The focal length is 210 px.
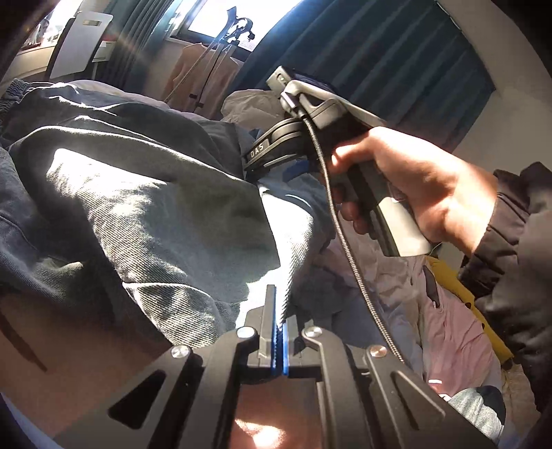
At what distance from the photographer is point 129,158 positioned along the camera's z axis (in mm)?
139

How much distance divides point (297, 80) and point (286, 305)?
0.602 feet

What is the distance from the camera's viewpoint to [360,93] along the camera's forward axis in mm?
1108

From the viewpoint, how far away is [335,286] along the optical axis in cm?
31.1

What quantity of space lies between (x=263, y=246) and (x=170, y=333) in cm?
11.3

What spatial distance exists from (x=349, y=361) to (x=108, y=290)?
16.0 cm

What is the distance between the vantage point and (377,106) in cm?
116.4

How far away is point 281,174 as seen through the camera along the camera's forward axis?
0.231 m

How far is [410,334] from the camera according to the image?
1.073 ft

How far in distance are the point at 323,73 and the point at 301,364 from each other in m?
1.495

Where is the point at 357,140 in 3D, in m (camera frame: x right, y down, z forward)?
(0.062, -0.071, 0.138)

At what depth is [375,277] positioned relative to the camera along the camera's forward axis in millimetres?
417

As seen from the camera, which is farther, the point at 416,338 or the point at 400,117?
the point at 400,117

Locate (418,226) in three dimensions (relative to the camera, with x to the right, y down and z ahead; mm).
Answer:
(105, -7, 128)

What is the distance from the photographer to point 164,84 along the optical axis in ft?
3.297

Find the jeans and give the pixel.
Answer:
[145,214]

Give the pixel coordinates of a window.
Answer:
(220,17)

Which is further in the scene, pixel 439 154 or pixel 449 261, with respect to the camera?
pixel 449 261

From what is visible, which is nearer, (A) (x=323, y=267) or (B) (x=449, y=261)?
(A) (x=323, y=267)
